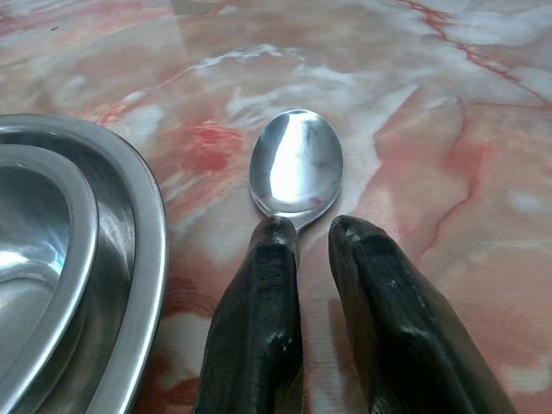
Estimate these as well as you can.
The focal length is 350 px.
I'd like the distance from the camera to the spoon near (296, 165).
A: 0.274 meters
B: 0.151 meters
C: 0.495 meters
B
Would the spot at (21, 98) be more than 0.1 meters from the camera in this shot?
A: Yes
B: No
A
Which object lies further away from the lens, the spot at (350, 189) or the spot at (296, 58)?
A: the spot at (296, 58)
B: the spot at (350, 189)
A
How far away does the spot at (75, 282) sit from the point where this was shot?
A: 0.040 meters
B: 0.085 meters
B
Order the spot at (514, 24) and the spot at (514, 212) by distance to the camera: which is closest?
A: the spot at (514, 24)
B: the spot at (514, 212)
B
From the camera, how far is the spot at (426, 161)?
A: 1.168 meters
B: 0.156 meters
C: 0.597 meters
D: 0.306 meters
B
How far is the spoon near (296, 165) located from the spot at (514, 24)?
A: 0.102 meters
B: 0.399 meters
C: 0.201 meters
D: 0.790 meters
C
